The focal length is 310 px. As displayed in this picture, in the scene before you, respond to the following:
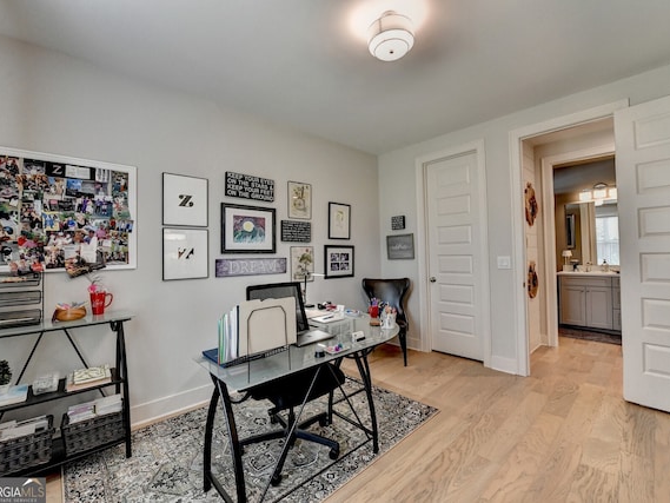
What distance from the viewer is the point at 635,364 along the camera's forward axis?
2243 millimetres

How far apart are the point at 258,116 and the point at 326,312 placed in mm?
1903

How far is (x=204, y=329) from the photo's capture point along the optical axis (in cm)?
258

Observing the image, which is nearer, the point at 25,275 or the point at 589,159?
the point at 25,275

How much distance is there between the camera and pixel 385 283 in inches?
146

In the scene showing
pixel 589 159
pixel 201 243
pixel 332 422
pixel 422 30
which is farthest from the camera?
pixel 589 159

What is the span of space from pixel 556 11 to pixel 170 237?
9.21 feet

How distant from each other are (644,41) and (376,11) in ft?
5.67

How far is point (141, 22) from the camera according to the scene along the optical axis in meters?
1.77

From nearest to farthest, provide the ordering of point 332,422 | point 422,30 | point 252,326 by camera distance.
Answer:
point 252,326 < point 422,30 < point 332,422

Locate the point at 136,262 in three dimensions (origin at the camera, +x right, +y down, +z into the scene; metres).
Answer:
(-1.39, 0.08, 2.26)

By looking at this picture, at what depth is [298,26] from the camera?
1774 mm

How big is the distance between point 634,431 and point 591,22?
8.24 feet

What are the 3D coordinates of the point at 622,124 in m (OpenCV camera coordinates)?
(2.16, -0.96, 2.27)

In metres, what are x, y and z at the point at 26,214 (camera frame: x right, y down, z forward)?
(-1.81, -0.21, 1.92)

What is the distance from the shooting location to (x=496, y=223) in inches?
119

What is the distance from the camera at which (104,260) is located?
214 centimetres

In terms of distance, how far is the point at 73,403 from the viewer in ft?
6.76

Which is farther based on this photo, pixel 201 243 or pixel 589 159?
pixel 589 159

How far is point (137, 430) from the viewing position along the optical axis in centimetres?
217

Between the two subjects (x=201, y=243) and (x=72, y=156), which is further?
(x=201, y=243)

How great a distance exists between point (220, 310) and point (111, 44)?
193 centimetres

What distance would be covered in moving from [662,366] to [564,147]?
2.42 metres
